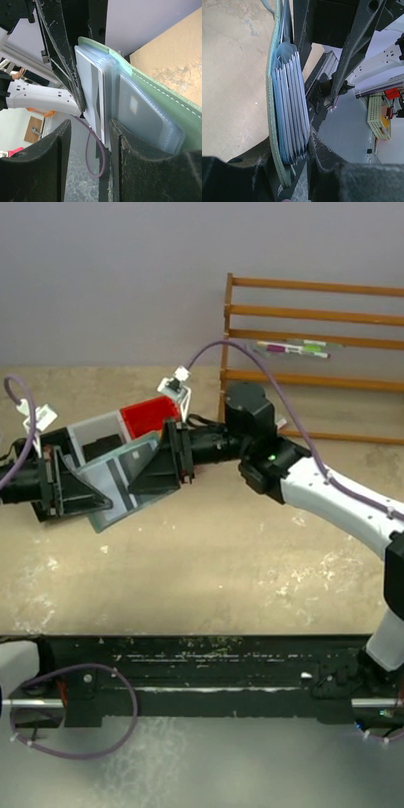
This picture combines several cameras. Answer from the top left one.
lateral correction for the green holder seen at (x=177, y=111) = right
